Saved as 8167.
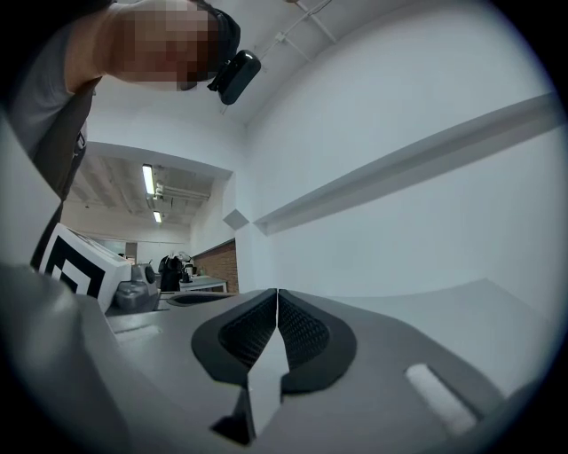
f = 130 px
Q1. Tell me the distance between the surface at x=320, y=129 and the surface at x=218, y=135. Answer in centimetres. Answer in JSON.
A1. {"result_cm": 136.0}

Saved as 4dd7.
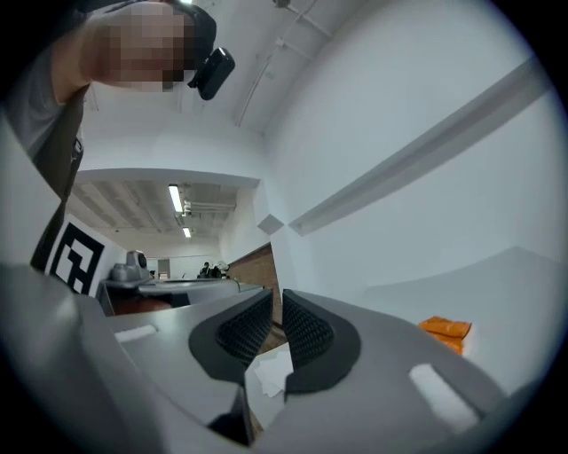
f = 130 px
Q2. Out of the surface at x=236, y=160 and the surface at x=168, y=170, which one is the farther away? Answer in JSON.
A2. {"result": "surface at x=236, y=160"}

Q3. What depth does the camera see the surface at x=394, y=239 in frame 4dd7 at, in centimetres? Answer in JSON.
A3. {"result_cm": 73.0}

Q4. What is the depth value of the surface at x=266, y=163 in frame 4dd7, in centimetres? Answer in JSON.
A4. {"result_cm": 179.8}

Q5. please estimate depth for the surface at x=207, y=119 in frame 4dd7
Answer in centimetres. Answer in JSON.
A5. {"result_cm": 151.4}

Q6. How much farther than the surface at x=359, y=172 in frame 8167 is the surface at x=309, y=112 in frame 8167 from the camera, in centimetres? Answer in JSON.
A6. {"result_cm": 23.9}

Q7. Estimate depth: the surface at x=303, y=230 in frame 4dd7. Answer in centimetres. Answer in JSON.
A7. {"result_cm": 148.3}

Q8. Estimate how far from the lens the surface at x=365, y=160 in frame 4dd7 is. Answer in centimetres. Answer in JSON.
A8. {"result_cm": 73.7}

